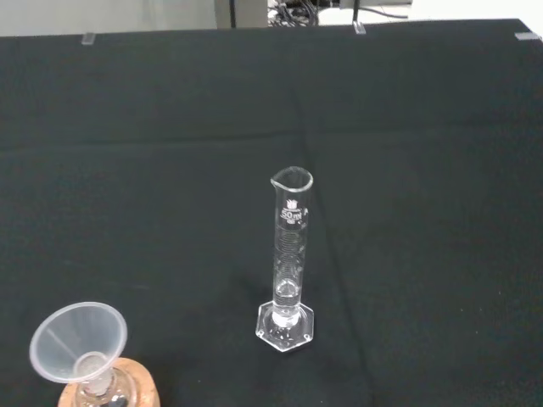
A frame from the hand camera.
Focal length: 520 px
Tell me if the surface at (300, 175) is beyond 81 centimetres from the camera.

No.

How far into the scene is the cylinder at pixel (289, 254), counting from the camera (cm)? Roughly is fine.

42 centimetres.

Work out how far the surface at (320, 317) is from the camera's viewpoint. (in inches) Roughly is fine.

21 inches.

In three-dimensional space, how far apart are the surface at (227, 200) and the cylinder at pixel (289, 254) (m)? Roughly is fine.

0.23 metres.

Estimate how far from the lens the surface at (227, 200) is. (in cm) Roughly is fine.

64 centimetres.

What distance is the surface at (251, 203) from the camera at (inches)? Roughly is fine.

25 inches.

